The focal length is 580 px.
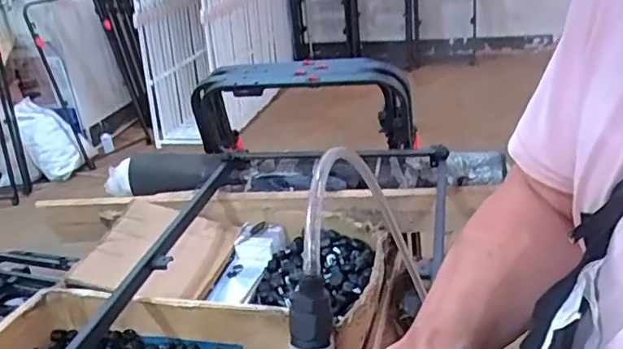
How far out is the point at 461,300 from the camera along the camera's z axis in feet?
1.404

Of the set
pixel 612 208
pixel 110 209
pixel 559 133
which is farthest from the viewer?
pixel 110 209

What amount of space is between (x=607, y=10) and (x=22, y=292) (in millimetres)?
2170

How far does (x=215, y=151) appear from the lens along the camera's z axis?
4.785 feet

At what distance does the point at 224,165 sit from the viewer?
1.274 metres

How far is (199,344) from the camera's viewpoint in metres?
0.946

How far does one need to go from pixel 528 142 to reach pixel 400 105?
88.0 cm

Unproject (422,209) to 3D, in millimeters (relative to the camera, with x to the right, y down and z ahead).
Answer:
(227, 72, 1188)

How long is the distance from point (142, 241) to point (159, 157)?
31.2 centimetres

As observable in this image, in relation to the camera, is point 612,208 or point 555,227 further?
point 555,227

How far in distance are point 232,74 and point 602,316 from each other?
3.651 ft

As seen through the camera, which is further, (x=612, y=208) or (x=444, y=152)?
(x=444, y=152)

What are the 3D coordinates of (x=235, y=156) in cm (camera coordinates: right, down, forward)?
(-17.0, -4.1, 129.7)

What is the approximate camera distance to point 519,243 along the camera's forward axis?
1.517 ft

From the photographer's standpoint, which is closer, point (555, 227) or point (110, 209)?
point (555, 227)

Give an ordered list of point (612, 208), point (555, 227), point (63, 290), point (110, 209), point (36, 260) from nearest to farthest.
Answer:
1. point (612, 208)
2. point (555, 227)
3. point (63, 290)
4. point (110, 209)
5. point (36, 260)

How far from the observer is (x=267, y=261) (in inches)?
45.81

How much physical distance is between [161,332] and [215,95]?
22.51 inches

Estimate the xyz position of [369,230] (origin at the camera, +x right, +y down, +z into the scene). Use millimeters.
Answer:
(114, 110, 1133)

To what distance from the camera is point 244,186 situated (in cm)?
131.7

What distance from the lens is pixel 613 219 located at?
0.322 metres

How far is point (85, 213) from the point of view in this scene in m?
1.341
